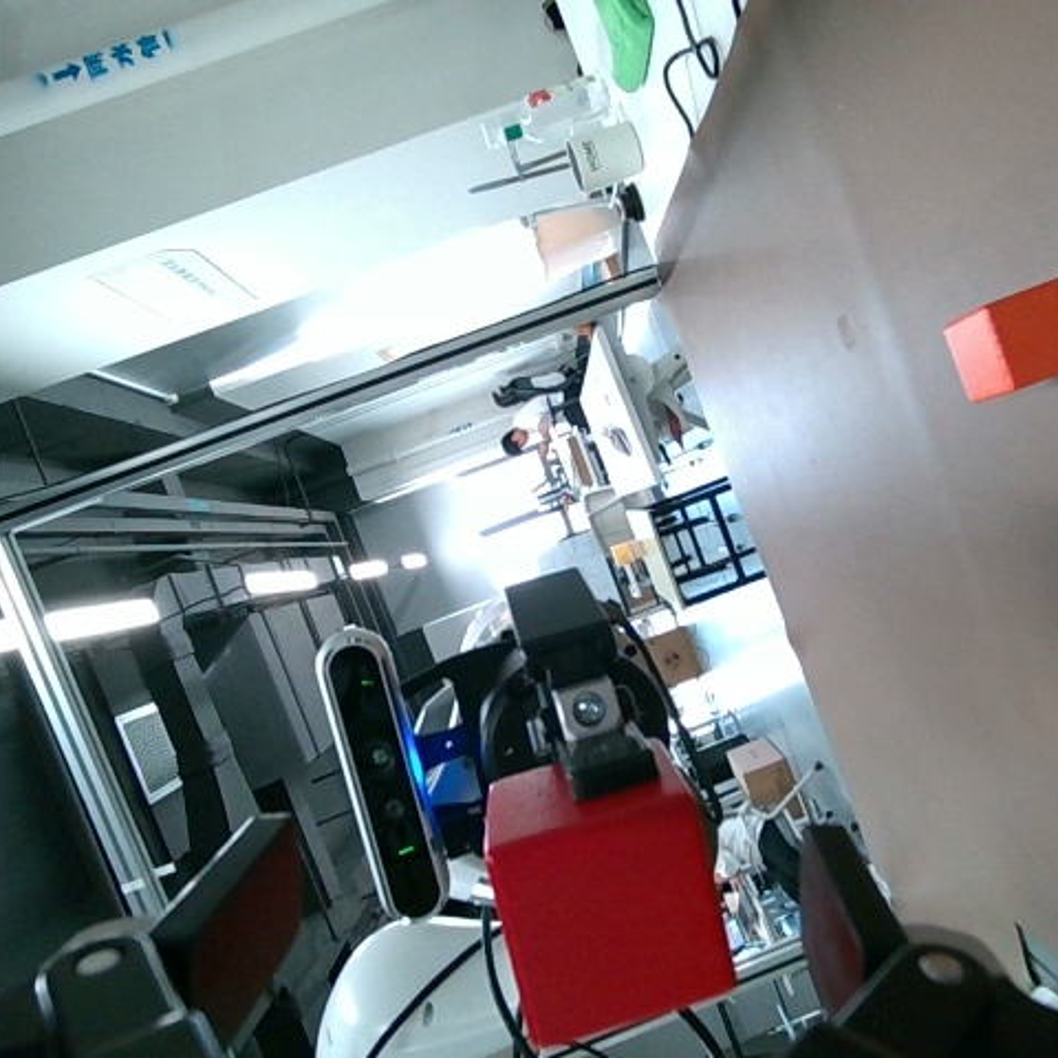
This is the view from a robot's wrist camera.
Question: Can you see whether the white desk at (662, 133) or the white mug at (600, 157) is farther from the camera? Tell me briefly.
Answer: It would be the white mug.

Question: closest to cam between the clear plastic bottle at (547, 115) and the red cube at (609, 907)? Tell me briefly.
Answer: The red cube, by the look of it.

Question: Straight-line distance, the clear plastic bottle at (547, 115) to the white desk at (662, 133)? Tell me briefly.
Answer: Approximately 0.296 meters.

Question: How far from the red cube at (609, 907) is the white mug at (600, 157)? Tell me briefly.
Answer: It comes to 1.241 meters.

